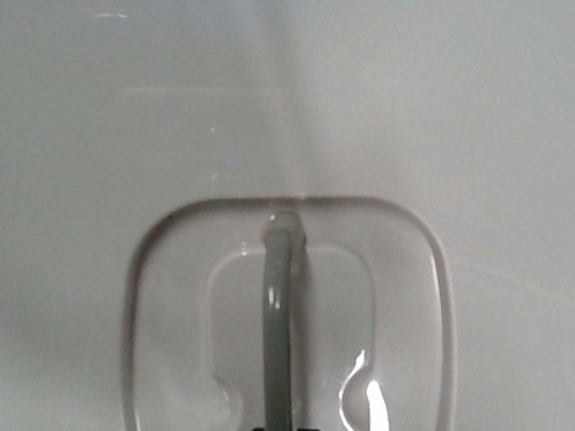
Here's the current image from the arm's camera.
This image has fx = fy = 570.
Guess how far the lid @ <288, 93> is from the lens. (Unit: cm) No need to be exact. The camera is 19 cm from the lid @ <288, 93>.
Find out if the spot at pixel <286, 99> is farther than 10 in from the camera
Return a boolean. false
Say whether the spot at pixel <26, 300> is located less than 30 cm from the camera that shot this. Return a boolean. true
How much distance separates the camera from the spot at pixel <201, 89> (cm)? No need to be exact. Depth: 19 cm.
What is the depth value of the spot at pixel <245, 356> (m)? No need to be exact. I'd say 0.20 m.
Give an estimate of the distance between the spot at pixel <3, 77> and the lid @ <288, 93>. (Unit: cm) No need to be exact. Roughly 9 cm in a straight line.
